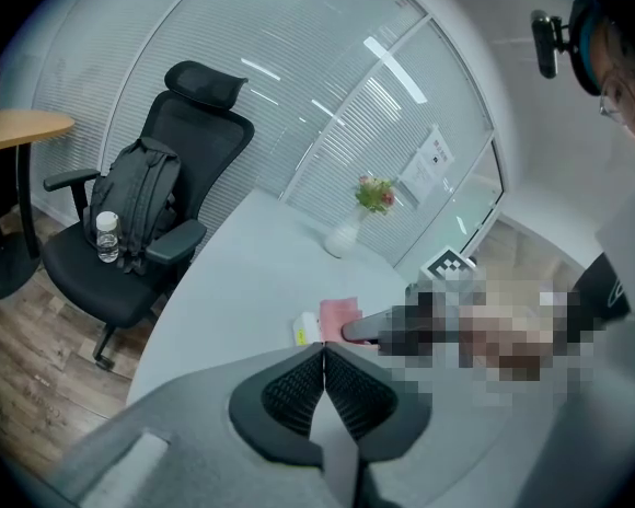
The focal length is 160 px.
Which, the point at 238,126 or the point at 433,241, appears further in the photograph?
the point at 433,241

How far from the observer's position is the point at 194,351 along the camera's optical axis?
0.126 m

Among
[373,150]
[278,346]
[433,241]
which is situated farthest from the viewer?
[433,241]

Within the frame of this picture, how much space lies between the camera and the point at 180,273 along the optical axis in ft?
1.458

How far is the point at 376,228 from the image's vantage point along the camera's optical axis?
1199mm

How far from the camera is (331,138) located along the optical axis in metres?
0.817

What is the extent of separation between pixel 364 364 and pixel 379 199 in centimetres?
51.9

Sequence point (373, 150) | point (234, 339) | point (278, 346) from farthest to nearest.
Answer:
point (373, 150), point (278, 346), point (234, 339)

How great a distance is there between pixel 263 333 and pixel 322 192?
35.75 inches

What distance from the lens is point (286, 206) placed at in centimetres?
87.1

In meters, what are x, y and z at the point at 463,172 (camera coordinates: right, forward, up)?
(1.346, 1.136, 0.789)

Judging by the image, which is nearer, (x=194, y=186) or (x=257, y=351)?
(x=257, y=351)

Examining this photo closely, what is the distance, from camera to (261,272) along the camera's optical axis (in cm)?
29.5

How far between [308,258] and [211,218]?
72.9 cm

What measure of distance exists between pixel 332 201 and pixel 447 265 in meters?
0.910

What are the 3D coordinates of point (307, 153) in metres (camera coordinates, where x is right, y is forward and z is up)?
(-0.062, 0.830, 0.546)

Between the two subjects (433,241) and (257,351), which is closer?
(257,351)

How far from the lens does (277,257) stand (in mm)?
372

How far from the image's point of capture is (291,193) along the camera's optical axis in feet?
3.003

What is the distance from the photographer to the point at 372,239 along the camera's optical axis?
124.4 centimetres

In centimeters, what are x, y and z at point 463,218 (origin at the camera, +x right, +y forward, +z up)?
(166.7, 148.7, 43.3)

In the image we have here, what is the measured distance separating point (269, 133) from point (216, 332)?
92.7cm

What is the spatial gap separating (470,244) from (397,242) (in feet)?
4.907
